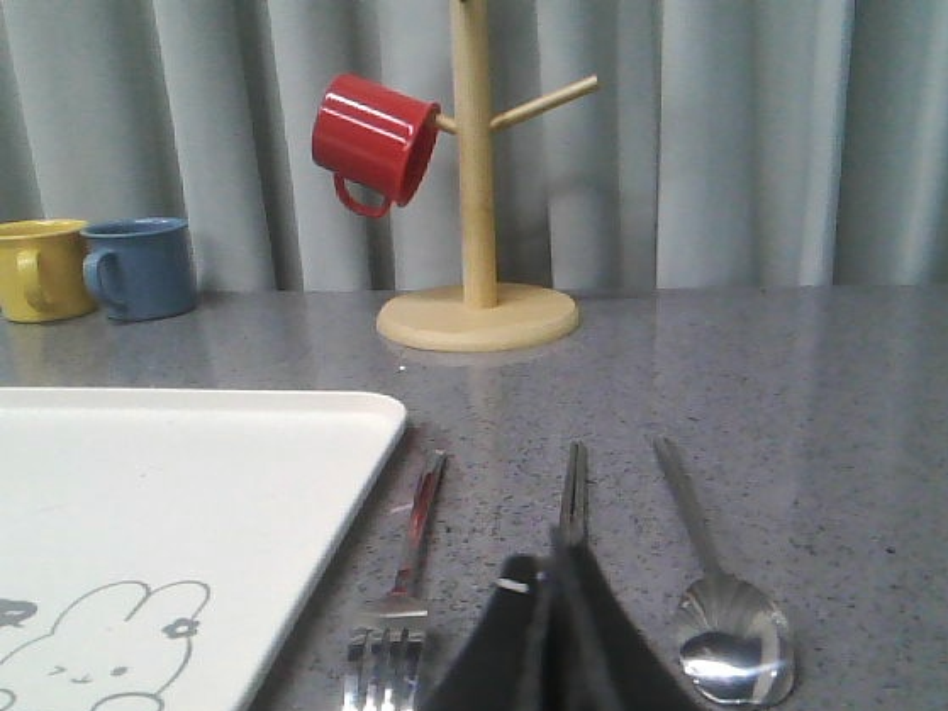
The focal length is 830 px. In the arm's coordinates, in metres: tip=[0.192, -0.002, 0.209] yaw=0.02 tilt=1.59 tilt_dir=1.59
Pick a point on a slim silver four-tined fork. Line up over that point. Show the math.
Slim silver four-tined fork: pixel (399, 599)
Spot straight below the gripper: below the image
Offset right in the image ≈ -0.060 m
Offset up in the image ≈ 0.153 m
Image right, in the arm's axes = (cos(yaw), sin(yaw)) = (cos(0.02), sin(0.02)) = (1.000, 0.020)
Image up, in the arm's axes = (-sin(yaw), cos(yaw)) = (-0.020, 1.000)
Move = offset right × image right + offset up × image up = -0.060 × (1.000, 0.020) + 0.153 × (-0.020, 1.000) = (-0.063, 0.152) m
Target = tip + move = (0.192, -0.002) + (-0.063, 0.152) = (0.129, 0.150) m
Length of the move = √((-0.063)² + 0.152²) = 0.165 m
Lined up to begin with (within 0.02 m)? 0.165 ≥ 0.02, so no
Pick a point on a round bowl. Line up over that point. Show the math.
Round bowl: pixel (719, 596)
Spot straight below the gripper: below the image
Offset right in the image ≈ 0.051 m
Offset up in the image ≈ 0.146 m
Image right, in the arm's axes = (cos(yaw), sin(yaw)) = (cos(0.02), sin(0.02)) = (1.000, 0.020)
Image up, in the arm's axes = (-sin(yaw), cos(yaw)) = (-0.020, 1.000)
Move = offset right × image right + offset up × image up = 0.051 × (1.000, 0.020) + 0.146 × (-0.020, 1.000) = (0.048, 0.147) m
Target = tip + move = (0.192, -0.002) + (0.048, 0.147) = (0.240, 0.145) m
Length of the move = √(0.048² + 0.147²) = 0.155 m
Lined up to begin with (within 0.02 m)? 0.155 ≥ 0.02, so no
